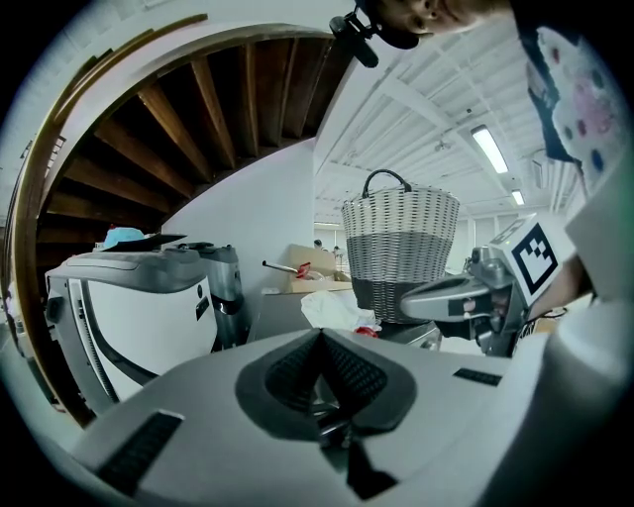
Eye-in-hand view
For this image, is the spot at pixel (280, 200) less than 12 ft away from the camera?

yes

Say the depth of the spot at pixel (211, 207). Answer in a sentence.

Along the camera's viewing axis, the spot at pixel (211, 207) is 4.5 ft out.

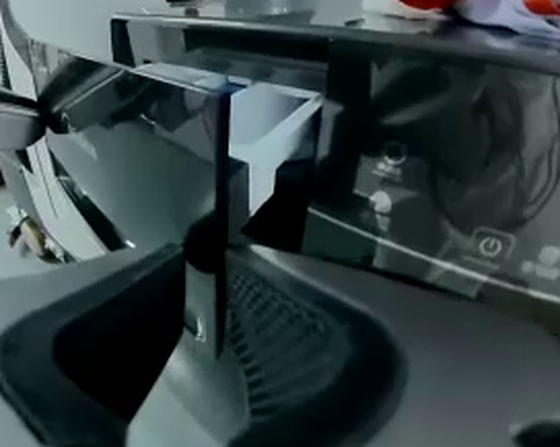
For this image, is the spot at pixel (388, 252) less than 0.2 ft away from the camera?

no

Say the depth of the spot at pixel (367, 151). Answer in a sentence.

Along the camera's viewing axis, the spot at pixel (367, 151) is 0.5 ft out.

